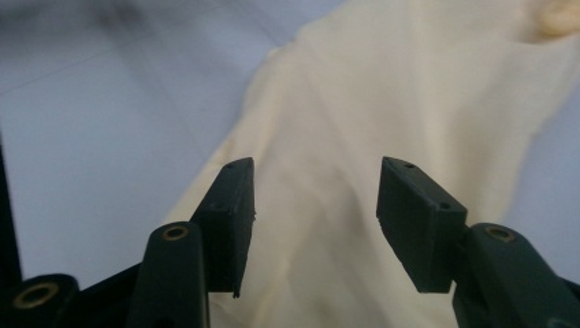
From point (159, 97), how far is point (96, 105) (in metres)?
0.045

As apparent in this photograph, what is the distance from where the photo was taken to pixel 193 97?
0.701ft

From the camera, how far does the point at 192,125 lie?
202 mm

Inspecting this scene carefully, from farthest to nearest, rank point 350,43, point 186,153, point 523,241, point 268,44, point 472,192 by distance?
1. point 268,44
2. point 350,43
3. point 186,153
4. point 472,192
5. point 523,241

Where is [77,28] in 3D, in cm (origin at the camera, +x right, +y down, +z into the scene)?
(-18.2, -11.8, 25.3)

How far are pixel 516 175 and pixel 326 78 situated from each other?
0.130 meters

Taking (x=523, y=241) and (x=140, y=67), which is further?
(x=140, y=67)

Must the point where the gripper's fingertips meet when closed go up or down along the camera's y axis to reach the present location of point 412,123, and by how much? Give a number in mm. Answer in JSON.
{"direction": "up", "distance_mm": 33}

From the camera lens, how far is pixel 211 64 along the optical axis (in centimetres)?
22.9

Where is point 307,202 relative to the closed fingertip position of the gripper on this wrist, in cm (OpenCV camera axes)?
(0.1, 1.3, 5.4)

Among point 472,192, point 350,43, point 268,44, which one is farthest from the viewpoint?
point 268,44

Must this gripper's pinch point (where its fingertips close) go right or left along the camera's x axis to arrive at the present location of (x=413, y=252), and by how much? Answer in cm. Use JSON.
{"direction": "right", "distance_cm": 2.5}

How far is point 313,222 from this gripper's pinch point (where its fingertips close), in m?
0.053

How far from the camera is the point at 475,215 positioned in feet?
0.517

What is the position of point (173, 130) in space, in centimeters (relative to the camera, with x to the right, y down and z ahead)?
(-7.8, -2.3, 20.0)

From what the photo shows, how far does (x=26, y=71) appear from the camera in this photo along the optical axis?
0.751 ft

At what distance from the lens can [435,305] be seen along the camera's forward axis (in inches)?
5.19

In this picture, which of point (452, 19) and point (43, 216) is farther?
point (452, 19)

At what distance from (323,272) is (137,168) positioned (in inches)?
5.11

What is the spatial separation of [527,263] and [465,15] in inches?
9.42

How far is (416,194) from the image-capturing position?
0.260 feet

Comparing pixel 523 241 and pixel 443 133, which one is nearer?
pixel 523 241

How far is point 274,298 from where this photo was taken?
14.3 cm

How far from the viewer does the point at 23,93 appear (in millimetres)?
219

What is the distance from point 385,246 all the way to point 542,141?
0.420 feet

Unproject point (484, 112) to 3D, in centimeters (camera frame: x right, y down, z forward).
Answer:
(12.4, -3.3, 18.6)

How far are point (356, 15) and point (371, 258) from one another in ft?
0.592
